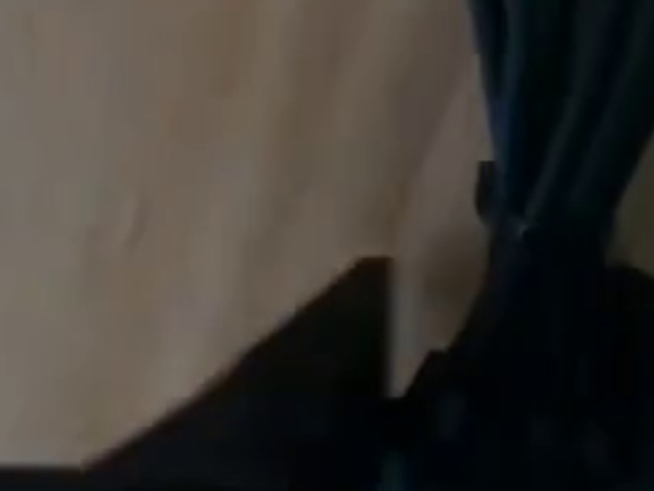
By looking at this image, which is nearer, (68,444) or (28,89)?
(28,89)

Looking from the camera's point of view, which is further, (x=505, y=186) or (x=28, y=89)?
(x=28, y=89)

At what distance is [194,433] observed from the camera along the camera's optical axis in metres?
0.07

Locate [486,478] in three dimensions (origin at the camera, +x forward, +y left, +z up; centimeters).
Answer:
(9.4, -1.7, -2.5)

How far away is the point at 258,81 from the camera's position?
0.10 meters

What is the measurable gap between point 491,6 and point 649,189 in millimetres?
28

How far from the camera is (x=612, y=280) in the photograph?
0.10 m

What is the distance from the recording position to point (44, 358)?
0.13m

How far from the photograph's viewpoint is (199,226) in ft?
0.37

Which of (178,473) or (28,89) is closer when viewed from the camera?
(178,473)

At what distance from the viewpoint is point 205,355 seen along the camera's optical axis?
121 mm

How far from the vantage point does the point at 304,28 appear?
0.324 ft

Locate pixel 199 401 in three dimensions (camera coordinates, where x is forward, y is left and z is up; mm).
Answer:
(71, 10, -12)

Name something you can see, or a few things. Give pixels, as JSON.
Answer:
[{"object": "black coiled USB-C cable", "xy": [599, 46]}]

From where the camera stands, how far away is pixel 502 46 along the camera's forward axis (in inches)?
3.37

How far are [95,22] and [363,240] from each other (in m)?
0.04

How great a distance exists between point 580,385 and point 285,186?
0.138ft
